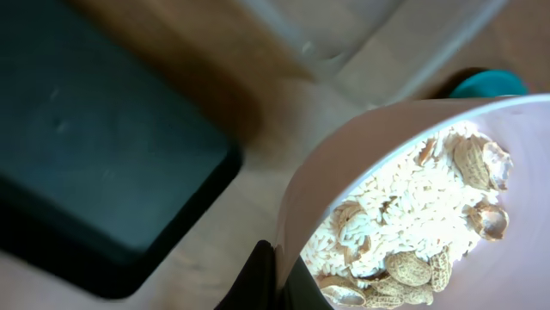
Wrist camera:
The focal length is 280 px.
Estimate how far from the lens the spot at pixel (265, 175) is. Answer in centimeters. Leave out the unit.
27.4
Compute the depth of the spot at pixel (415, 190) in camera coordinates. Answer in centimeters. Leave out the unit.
10.8
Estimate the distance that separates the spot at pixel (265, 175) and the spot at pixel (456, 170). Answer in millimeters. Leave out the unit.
187
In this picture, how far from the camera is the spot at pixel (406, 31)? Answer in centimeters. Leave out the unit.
25.7
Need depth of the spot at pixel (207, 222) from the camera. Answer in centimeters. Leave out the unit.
27.9
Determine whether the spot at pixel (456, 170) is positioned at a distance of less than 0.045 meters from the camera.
No
